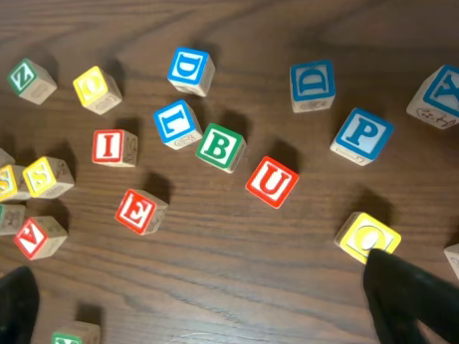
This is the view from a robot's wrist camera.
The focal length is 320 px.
| the red-faced cube at <272, 181> distance along gripper axis (inches) | 5.8 |
| the green cube at <221, 146> distance along gripper axis (inches) | 6.7 |
| the yellow cube at <363, 235> distance along gripper axis (inches) | 4.4 |
